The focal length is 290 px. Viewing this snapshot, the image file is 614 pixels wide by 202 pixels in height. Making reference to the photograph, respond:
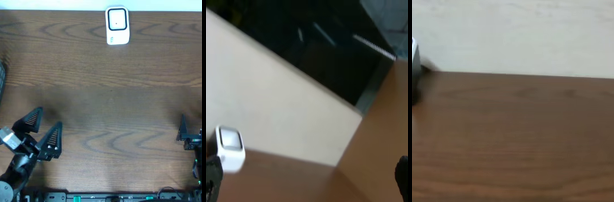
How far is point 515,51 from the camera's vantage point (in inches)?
23.53

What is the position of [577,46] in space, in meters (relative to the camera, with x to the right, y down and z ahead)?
(0.132, -0.111, 0.587)

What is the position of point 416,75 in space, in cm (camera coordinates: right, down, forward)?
(-17.3, -4.7, 53.6)

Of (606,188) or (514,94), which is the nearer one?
(606,188)

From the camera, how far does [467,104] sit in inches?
19.68

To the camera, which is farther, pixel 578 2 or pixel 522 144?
pixel 578 2

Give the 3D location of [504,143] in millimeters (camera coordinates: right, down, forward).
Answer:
(-11, 60, 405)

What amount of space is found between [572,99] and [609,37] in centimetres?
15.8

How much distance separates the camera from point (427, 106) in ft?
1.609

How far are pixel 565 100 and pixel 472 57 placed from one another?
0.713 ft

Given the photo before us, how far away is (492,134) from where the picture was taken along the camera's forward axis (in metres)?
0.423

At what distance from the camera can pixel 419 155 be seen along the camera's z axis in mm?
377

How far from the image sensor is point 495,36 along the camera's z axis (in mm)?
585

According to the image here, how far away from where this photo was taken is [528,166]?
36.0cm

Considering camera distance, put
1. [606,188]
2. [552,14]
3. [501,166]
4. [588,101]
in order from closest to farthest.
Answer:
[606,188]
[501,166]
[588,101]
[552,14]

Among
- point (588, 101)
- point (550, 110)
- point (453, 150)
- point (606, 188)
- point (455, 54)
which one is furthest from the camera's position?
point (455, 54)

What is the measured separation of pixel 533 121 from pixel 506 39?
8.26 inches

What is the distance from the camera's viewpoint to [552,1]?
0.549 metres

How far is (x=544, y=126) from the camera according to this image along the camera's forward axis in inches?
17.50

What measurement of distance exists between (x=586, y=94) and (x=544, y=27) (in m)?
0.157

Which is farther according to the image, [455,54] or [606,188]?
[455,54]

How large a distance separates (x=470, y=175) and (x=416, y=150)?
9.2 centimetres

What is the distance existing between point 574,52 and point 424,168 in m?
0.381
